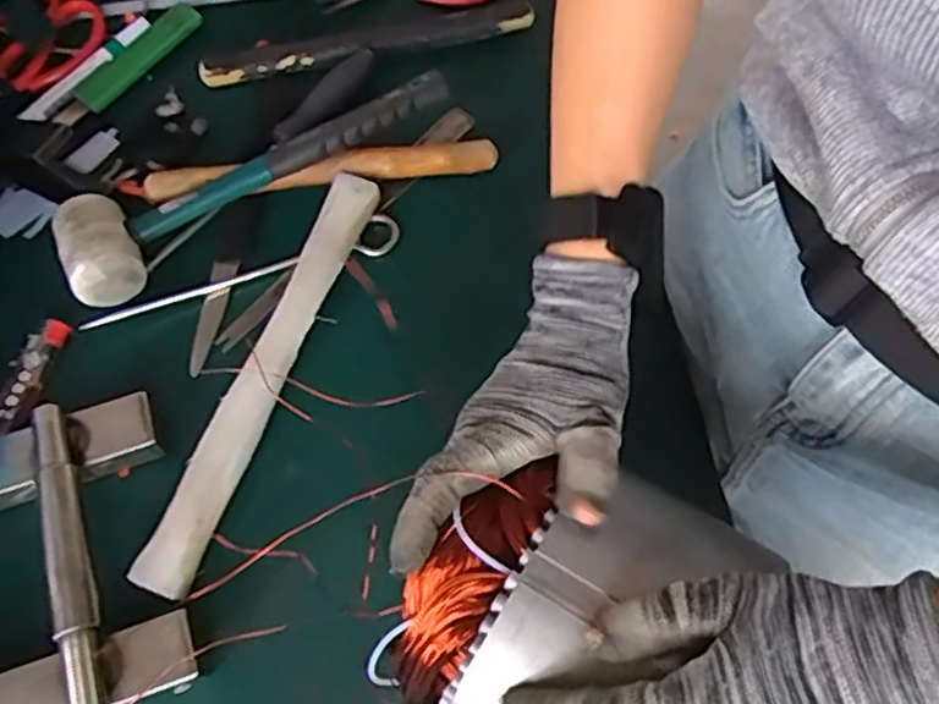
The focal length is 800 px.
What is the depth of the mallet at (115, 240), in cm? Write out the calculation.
Edge pixels: (53, 236), (448, 96)
True span ≈ 30.0 cm
Apparent span = √((448 − 53)² + (236 − 96)²) = 419 px
Depth = focal length × true span / apparent span = 800 × 30.0 / 419 = 57.3 cm
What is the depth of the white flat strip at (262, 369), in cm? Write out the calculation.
Edge pixels: (359, 177), (152, 593)
True span ≈ 30.0 cm
Apparent span = √((359 − 152)² + (593 − 177)²) = 465 px
Depth = focal length × true span / apparent span = 800 × 30.0 / 465 = 51.6 cm
